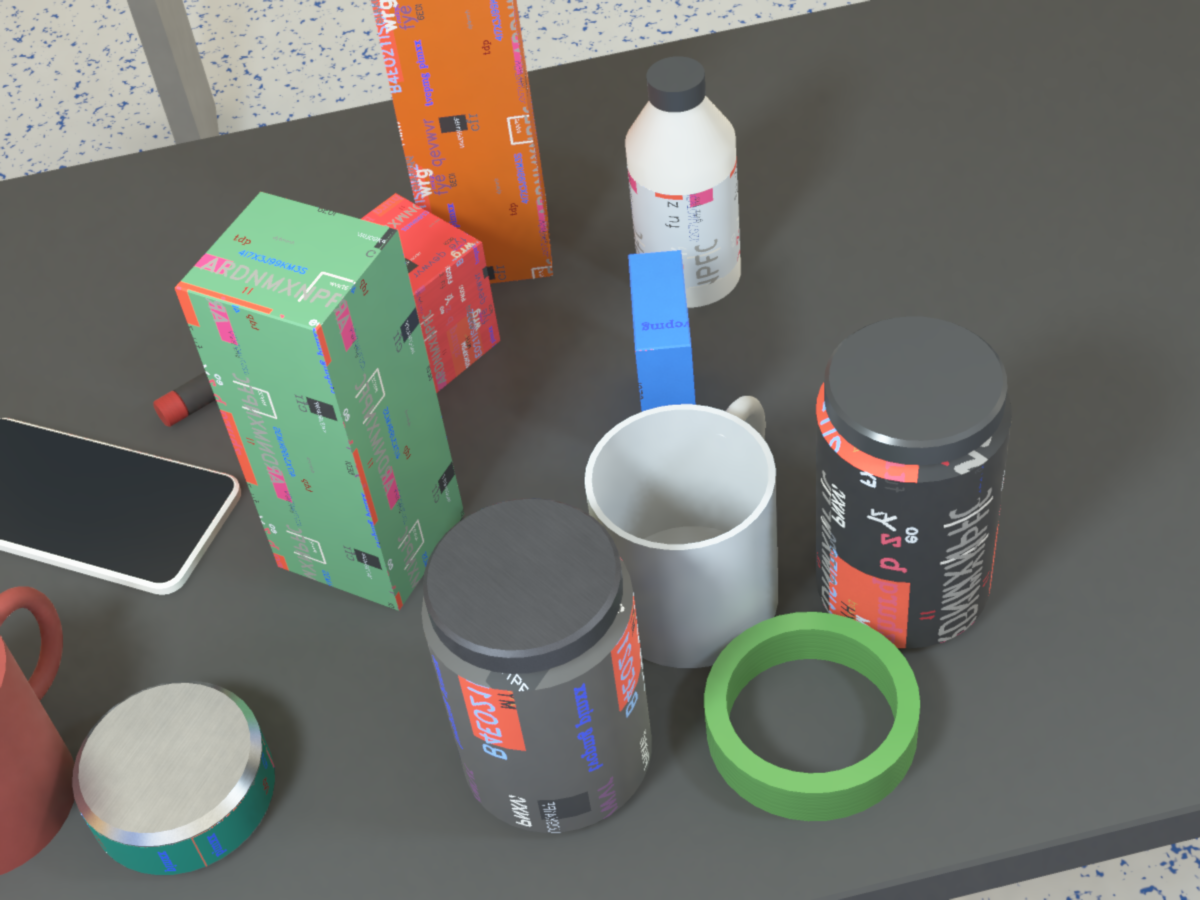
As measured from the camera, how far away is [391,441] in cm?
81.0

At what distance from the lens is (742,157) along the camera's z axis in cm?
107.3

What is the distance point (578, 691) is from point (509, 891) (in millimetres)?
119

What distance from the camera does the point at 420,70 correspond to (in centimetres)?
90.4

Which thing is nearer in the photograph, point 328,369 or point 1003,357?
point 328,369

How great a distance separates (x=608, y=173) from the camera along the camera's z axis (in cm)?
107.5

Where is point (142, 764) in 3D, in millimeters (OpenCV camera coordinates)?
(-203, 139, 782)

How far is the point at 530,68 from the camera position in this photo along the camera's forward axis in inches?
97.19

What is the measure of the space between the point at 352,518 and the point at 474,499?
10.3 centimetres

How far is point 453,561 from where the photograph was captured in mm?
711

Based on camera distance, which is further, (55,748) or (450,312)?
(450,312)

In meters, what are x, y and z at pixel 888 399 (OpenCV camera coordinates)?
(0.120, -0.021, 0.736)

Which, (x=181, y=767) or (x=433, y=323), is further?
(x=433, y=323)

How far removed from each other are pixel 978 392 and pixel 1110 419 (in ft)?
0.671

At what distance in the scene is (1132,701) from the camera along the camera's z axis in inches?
31.42

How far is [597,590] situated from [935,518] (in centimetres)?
15.6

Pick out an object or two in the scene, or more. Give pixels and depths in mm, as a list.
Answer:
- box [661,329]: 858 mm

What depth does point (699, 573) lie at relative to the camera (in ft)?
2.550
